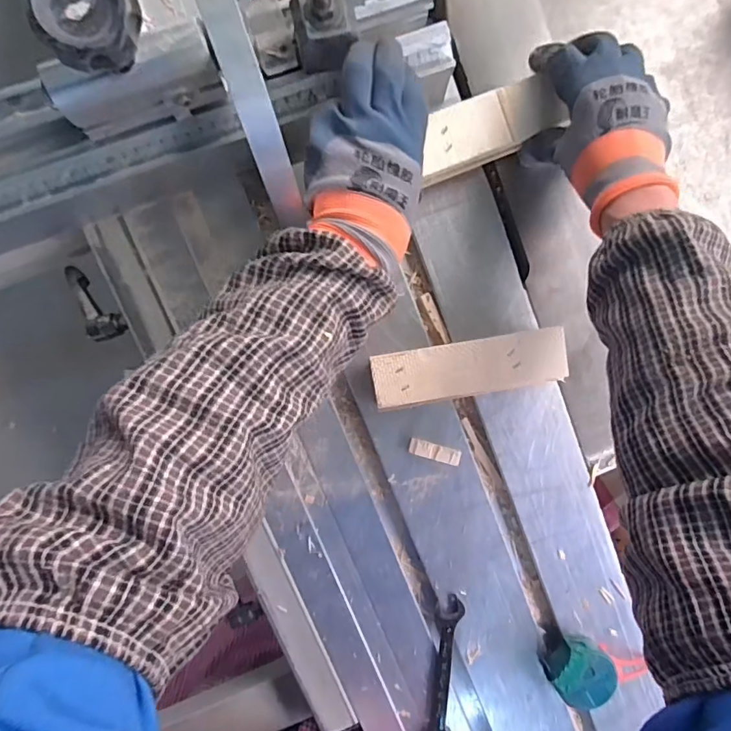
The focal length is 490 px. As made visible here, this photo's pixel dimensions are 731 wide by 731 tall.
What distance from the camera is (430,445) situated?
18.09 inches

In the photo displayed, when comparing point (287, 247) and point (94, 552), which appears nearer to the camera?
point (94, 552)

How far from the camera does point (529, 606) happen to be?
1.548ft

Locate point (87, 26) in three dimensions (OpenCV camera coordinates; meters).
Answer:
(-0.150, -0.183, 0.316)

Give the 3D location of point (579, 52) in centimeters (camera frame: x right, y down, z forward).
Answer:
(17.0, -24.1, 39.6)

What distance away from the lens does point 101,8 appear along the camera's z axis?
1.046 feet

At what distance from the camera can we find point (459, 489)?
1.537ft

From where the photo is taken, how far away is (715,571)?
0.210 metres

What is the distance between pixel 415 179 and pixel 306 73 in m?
0.129

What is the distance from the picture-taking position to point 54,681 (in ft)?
0.612

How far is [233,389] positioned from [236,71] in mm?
163

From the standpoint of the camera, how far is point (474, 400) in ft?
1.544

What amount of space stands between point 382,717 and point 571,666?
8.13 inches

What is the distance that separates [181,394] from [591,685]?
47.5 cm

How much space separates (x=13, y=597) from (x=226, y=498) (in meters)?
0.096

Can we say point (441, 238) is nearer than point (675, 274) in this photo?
No

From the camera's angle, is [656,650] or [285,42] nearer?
[656,650]

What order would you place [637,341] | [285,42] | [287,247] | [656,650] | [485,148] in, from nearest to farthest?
[656,650]
[637,341]
[287,247]
[285,42]
[485,148]

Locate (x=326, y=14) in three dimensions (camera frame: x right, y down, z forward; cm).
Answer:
(-2.2, -23.5, 37.2)

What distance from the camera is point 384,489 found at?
47.2 cm

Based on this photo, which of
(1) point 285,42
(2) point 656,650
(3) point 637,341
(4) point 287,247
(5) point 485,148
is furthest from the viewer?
(5) point 485,148

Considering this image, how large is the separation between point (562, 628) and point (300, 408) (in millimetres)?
385

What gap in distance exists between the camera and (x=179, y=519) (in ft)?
0.821
